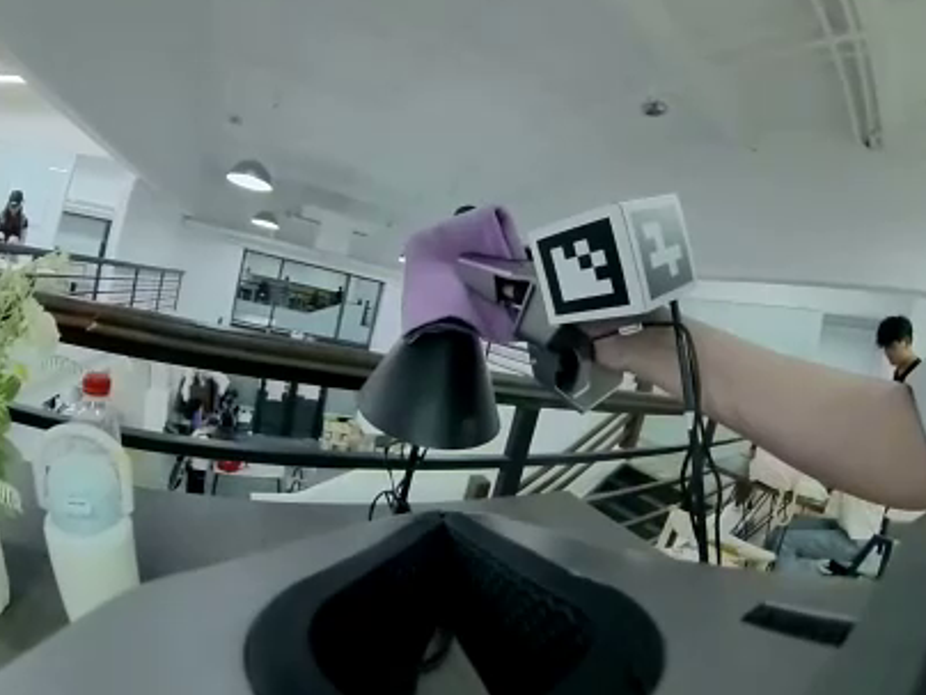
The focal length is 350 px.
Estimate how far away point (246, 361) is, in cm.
56.7
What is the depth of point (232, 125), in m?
3.369
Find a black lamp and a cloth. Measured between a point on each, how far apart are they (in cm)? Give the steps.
Black lamp: at (427, 395), depth ~ 29.5 cm
Cloth: at (436, 294), depth ~ 32.7 cm
Gap across the image ~ 9.1 cm
Depth gap = 32.7 - 29.5 = 3.2 cm
Distance = sqrt(gap across the image**2 + depth gap**2) = sqrt(9.1**2 + 3.2**2) = 9.6 cm
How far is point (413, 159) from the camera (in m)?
4.294
